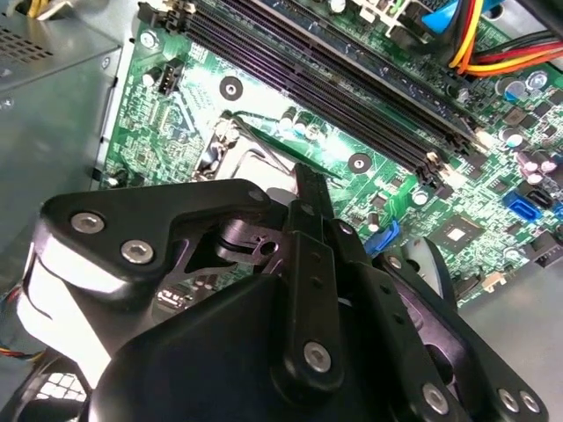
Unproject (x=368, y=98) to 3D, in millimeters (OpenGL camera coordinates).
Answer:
(41, 52, -163)

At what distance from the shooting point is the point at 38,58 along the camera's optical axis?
0.440 feet

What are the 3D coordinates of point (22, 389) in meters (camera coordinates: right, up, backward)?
(-0.119, -0.083, -0.159)

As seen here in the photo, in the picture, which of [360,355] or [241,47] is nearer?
[360,355]

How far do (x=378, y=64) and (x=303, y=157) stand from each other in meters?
0.061

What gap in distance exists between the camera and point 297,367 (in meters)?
0.060

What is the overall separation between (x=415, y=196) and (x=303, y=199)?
84mm

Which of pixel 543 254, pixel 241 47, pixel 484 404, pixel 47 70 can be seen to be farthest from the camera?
pixel 543 254

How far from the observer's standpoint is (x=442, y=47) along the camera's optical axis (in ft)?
0.392

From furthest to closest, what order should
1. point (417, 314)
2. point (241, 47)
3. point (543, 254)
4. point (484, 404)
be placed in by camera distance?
point (543, 254), point (241, 47), point (417, 314), point (484, 404)

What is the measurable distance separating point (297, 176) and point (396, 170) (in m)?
0.064

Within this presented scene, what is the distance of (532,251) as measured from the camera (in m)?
0.190

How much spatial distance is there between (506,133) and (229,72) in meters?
0.133

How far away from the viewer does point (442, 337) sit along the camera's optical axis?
0.100 m

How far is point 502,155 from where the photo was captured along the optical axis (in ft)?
0.552

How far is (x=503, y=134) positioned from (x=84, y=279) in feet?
0.582

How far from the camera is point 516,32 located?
14.2 cm

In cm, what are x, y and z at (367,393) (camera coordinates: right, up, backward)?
(1.7, -3.7, -7.0)

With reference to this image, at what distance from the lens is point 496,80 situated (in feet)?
0.491

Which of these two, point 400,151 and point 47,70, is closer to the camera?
point 47,70

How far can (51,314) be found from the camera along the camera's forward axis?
74 millimetres

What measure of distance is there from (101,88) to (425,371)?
0.188 m

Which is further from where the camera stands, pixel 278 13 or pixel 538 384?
pixel 538 384
